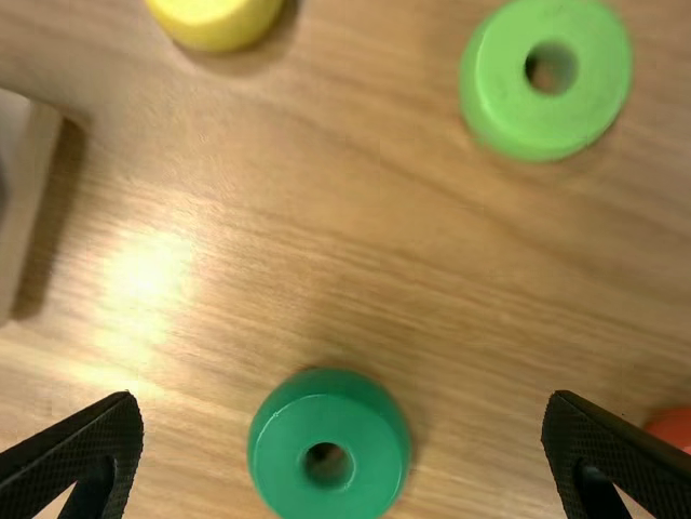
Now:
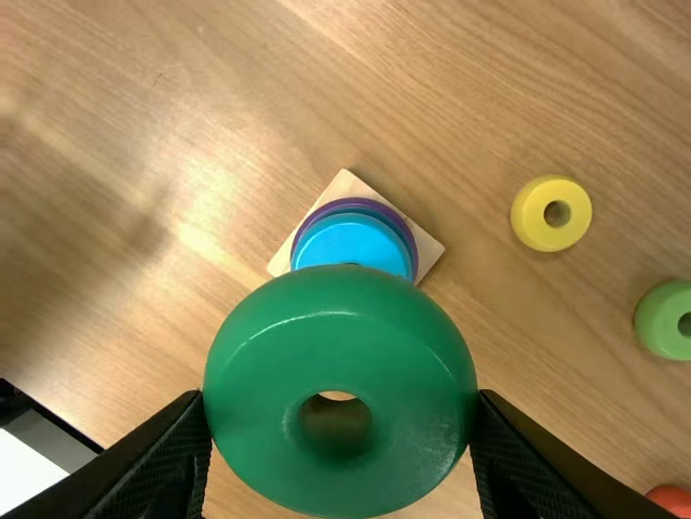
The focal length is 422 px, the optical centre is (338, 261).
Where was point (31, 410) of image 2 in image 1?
out of view
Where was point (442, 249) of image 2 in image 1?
[28, 105]
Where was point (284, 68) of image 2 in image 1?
out of view
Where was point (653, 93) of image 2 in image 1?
out of view
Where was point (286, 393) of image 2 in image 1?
moved
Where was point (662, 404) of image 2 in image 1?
[591, 259]
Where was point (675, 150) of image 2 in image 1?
out of view
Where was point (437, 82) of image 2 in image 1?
out of view
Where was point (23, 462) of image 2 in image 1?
out of view
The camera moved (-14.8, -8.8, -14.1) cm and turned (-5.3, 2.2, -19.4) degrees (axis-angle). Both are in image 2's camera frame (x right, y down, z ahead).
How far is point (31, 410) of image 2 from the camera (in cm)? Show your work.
Same point in image 1: out of view, so can't triangulate
Estimated depth ≈ 35.2 cm
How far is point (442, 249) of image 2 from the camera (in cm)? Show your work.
Same point in image 1: (28, 105)
Lens distortion: small
Corrected for the turn = (28, 105) rotated by (5.3, -2.2, 19.4) degrees = (68, -52)
Parallax in x = 68 − 442 = -374 px
Pixels from centre = 68 − 338 = -270 px
Depth = (focal length × move right − pixels from centre × move ahead) ÷ parallax = (422 × (-14.8) − (-270) × (-14.1)) ÷ (-374) = (-6245.6 − 3807) ÷ (-374) = -10052.6 ÷ (-374) = 26.9 cm
